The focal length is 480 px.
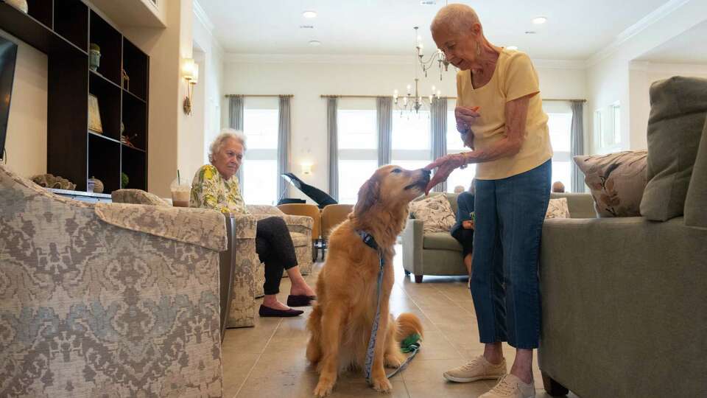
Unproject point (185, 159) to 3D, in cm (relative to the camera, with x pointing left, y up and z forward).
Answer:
(201, 47, 575)

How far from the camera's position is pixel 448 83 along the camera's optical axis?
1084cm

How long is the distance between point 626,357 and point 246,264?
6.93ft

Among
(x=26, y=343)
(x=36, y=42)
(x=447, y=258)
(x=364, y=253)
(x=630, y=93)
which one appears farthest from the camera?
(x=630, y=93)

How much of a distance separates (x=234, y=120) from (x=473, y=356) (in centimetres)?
914

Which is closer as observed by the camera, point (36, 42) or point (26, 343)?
point (26, 343)

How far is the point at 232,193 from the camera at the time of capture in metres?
3.16

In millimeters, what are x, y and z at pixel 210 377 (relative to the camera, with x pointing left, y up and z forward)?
(423, -530, 1424)

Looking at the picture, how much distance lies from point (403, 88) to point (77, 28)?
25.1 ft

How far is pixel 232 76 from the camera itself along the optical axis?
34.8 feet

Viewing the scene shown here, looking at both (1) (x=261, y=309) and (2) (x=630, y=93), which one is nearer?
(1) (x=261, y=309)

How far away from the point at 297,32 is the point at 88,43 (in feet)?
18.9

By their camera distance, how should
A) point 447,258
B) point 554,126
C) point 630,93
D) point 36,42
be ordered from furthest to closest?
point 554,126 > point 630,93 > point 447,258 > point 36,42

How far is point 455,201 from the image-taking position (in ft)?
17.9

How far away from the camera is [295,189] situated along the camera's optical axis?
10430 millimetres

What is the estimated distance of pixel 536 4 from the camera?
7875mm

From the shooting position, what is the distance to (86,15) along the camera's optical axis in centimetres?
399

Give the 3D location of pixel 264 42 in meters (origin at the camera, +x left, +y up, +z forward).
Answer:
(1.83, 3.21, 9.84)

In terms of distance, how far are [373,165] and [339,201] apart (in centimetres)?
113

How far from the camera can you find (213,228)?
1.44m

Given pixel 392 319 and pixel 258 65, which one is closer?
pixel 392 319

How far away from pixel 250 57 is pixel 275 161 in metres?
2.34

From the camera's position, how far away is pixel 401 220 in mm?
2037
